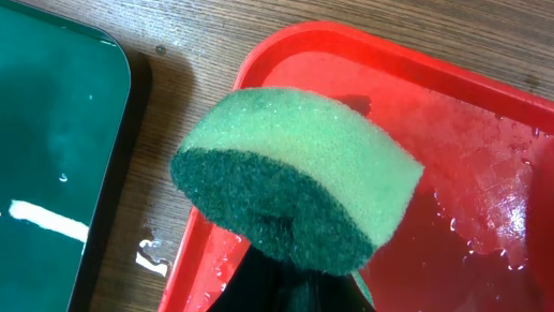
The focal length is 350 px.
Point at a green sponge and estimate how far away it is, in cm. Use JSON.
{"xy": [290, 172], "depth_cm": 6.2}
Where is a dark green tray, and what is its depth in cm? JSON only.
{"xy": [50, 87], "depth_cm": 21.0}
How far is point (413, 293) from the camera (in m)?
0.22
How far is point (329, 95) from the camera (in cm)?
20.6
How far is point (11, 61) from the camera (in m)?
0.21
